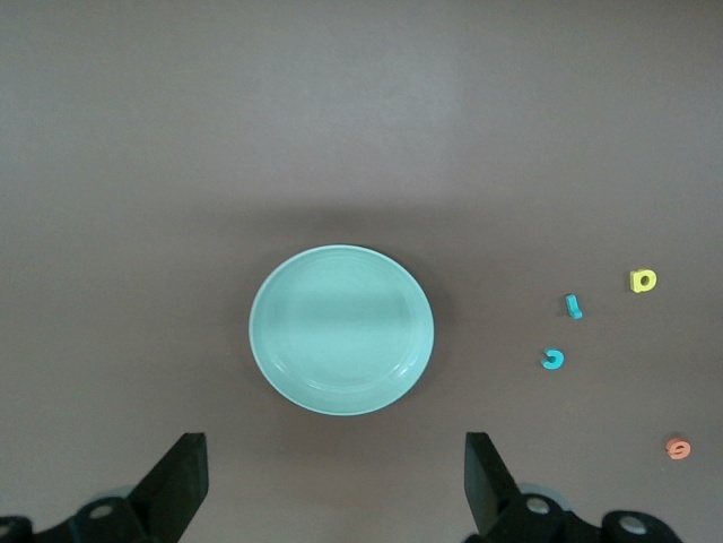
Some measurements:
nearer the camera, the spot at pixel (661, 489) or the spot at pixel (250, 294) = spot at pixel (250, 294)
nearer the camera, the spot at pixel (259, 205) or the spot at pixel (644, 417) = spot at pixel (259, 205)
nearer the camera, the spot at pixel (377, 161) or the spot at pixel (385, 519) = spot at pixel (377, 161)
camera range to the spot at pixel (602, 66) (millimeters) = 422
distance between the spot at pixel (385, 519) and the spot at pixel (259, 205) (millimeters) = 429
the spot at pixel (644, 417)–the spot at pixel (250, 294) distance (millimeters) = 493
